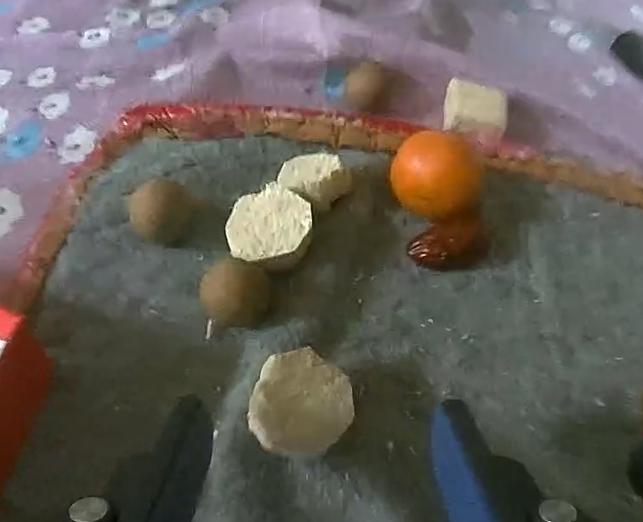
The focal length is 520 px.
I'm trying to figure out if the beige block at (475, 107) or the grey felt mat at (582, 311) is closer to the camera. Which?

the grey felt mat

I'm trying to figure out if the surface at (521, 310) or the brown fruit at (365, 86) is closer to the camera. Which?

the surface at (521, 310)

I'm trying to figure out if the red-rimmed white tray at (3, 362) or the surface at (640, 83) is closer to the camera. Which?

the red-rimmed white tray at (3, 362)

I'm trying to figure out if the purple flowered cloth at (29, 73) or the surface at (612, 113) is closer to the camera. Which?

the purple flowered cloth at (29, 73)

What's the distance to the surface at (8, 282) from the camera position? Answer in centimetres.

approximately 16.9cm

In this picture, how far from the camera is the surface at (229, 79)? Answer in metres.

approximately 0.243m

